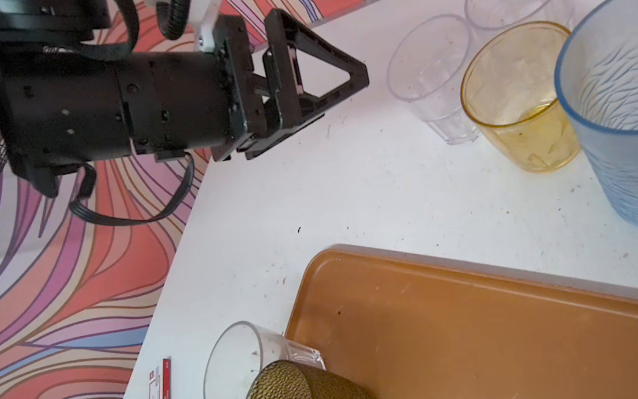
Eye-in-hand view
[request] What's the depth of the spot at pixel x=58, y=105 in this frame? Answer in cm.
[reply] about 22.2 cm
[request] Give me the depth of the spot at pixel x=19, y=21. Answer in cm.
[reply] about 20.2 cm
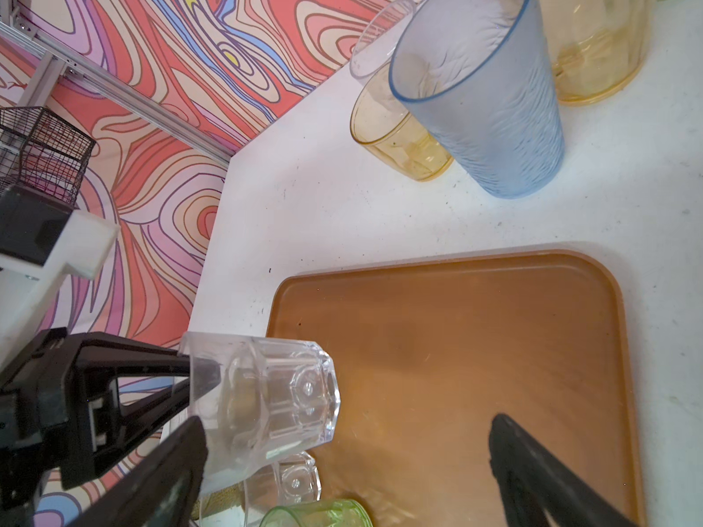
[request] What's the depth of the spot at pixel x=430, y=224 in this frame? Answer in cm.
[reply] about 30.9 cm
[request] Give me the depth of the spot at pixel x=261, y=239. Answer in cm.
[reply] about 54.7 cm
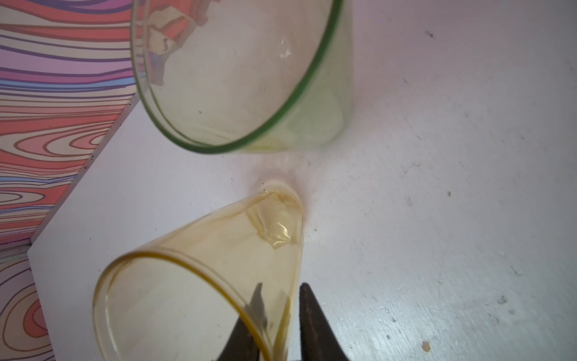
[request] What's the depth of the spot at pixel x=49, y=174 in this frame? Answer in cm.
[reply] about 39.9 cm
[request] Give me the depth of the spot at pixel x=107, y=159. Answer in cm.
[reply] about 34.7 cm
